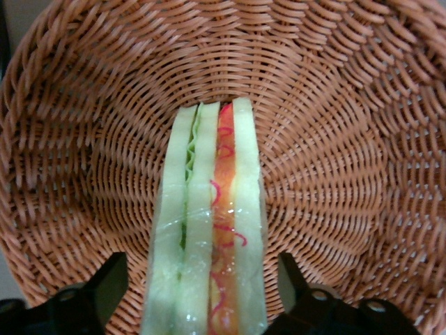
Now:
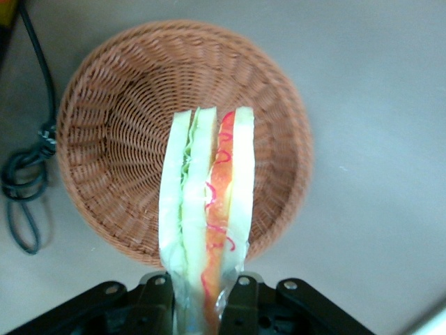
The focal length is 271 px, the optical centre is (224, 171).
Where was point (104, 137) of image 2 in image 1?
[89, 145]
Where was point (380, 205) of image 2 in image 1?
out of view
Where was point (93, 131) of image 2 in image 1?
[68, 133]
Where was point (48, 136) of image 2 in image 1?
out of view
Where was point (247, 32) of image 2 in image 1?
out of view
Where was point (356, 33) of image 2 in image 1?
out of view
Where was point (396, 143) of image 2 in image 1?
out of view
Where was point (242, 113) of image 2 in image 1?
moved
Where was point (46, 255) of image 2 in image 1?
out of view
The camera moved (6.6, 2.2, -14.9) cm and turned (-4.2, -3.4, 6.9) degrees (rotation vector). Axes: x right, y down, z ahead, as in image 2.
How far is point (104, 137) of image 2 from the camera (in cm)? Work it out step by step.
Match in image 1: (89, 145)
Lens distortion: small
Corrected for the turn = (89, 145) rotated by (4.2, 3.4, -6.9) degrees = (104, 141)
Parallax in y = 141 - 137 = 4 px, too small to triangulate
Estimated depth ~ 34.7 cm
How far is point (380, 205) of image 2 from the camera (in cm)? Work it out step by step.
Match in image 1: out of view, so can't triangulate
Estimated depth ~ 35.8 cm
